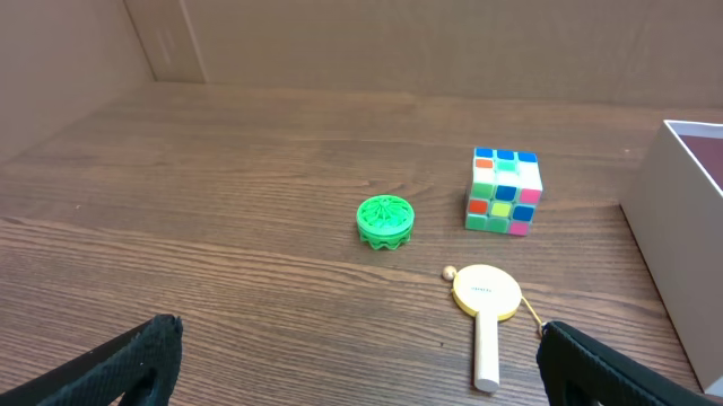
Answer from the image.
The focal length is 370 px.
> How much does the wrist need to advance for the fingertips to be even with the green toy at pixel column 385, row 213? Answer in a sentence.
Looking down the gripper's axis, the fingertips are behind the green toy at pixel column 385, row 213 by 22.4 centimeters.
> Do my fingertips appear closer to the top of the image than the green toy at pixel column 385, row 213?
No.
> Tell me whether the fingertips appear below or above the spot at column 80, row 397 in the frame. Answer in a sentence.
The fingertips appear above the spot at column 80, row 397 in the frame.
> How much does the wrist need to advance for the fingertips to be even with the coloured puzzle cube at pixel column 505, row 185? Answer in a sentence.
Looking down the gripper's axis, the fingertips are behind the coloured puzzle cube at pixel column 505, row 185 by 21.0 centimeters.
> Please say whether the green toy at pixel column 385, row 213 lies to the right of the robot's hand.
yes
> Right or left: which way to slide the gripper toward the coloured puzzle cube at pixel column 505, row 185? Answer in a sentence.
With the gripper as reference, the coloured puzzle cube at pixel column 505, row 185 sits to the right.
